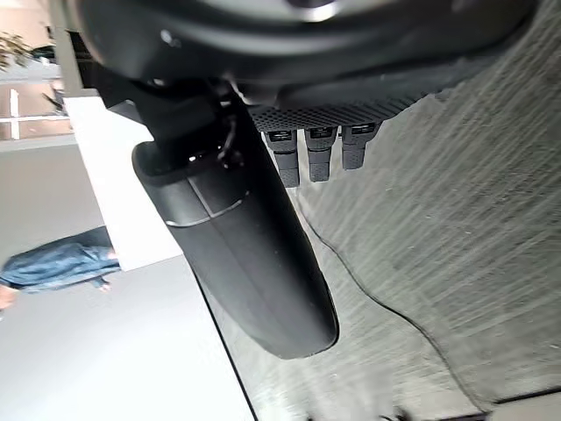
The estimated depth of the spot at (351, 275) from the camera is 40.9 inches.
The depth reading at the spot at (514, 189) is 22.3 inches.
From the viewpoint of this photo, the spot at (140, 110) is 2.0 inches away.
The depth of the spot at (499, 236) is 24.0 inches.
